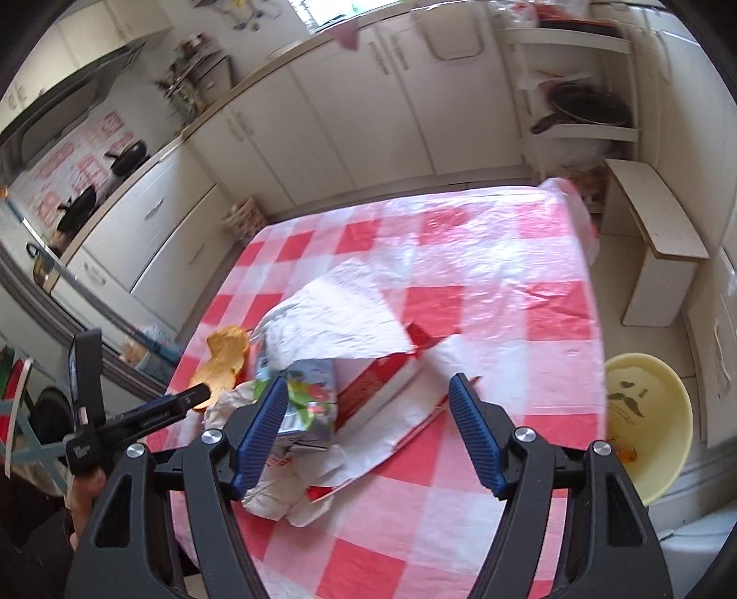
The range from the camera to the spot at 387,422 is 19.7 centimetres.
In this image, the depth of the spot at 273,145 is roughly 107.5 centimetres.
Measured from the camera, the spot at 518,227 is 25.5 centimetres away.
